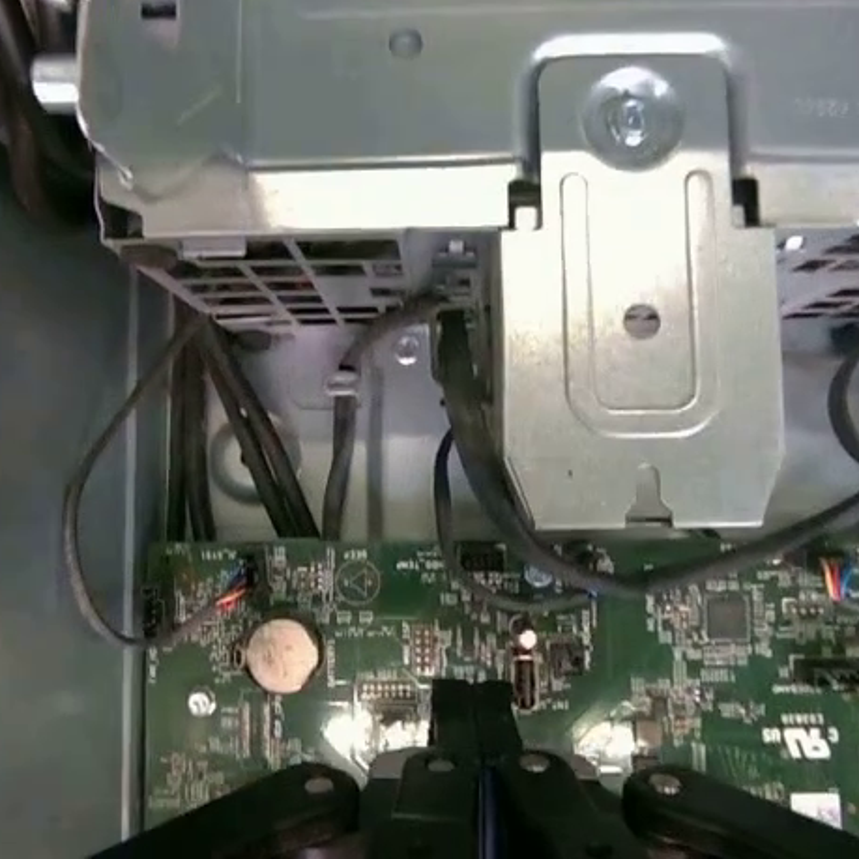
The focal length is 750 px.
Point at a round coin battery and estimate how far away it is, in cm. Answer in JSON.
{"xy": [281, 655], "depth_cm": 20.1}
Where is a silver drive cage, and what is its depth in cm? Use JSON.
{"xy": [627, 335], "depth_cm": 12.9}
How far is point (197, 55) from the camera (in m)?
0.130
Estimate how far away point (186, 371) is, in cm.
22.6
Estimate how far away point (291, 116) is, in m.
0.133
